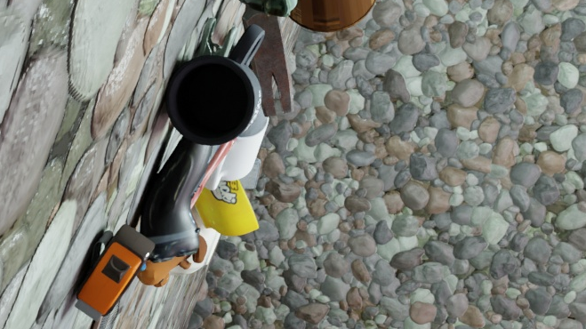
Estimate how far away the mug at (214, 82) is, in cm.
67.4
